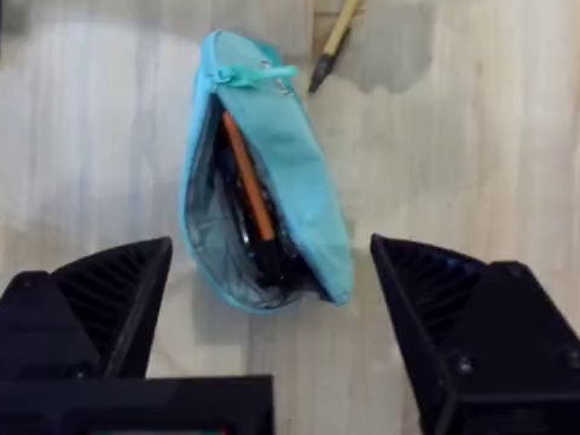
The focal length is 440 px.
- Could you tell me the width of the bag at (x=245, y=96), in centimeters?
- The width across the bag at (x=245, y=96) works out to 10.8 cm.
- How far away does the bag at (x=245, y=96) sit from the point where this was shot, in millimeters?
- Relative to the camera, the bag at (x=245, y=96) sits at a depth of 310 mm.
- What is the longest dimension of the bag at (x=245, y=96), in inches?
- Based on the photo, the length of the bag at (x=245, y=96) is estimated at 8.1 in.
